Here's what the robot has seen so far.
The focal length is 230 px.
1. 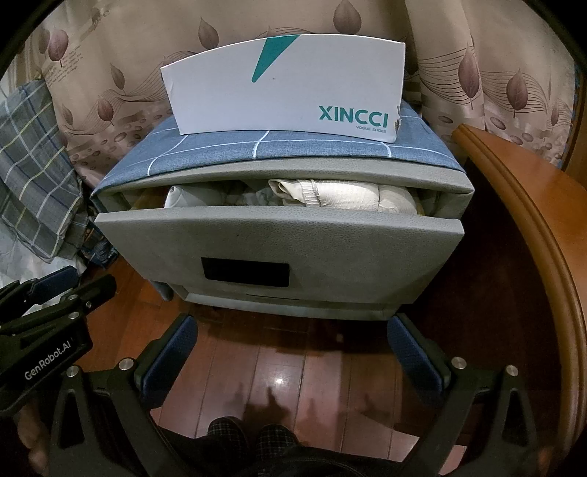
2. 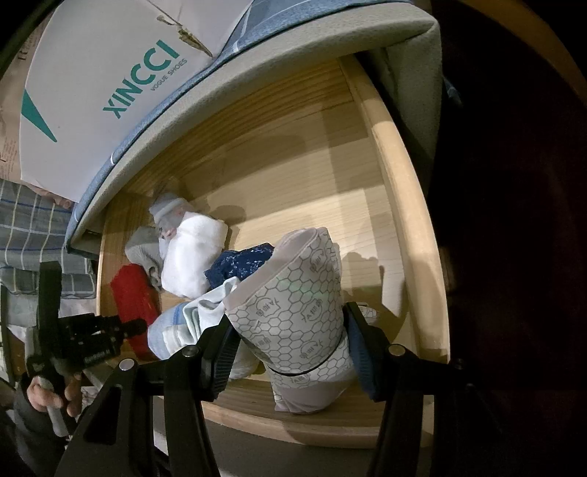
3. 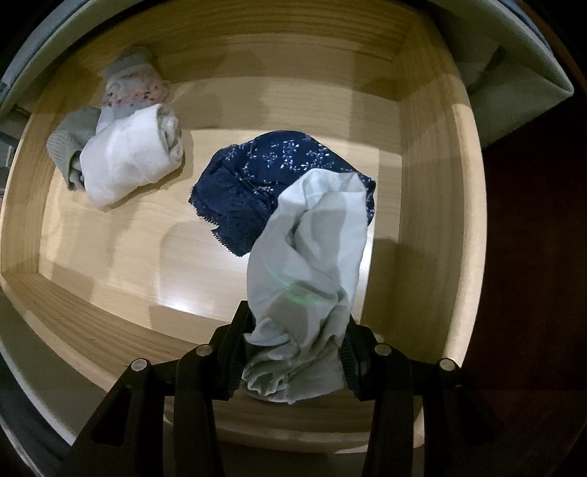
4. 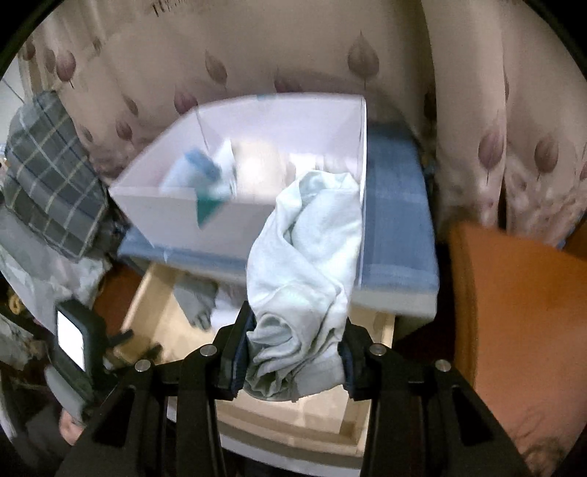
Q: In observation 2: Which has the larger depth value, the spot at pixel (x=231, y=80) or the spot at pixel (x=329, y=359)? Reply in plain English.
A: My answer is the spot at pixel (x=329, y=359).
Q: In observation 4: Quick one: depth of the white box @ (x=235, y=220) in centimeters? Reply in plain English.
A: The white box @ (x=235, y=220) sits about 20.7 cm away.
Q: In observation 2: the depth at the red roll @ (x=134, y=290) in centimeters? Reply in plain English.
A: It's roughly 24.0 cm from the lens.
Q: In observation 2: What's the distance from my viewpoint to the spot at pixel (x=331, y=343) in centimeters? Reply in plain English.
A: The depth is 9.5 cm.
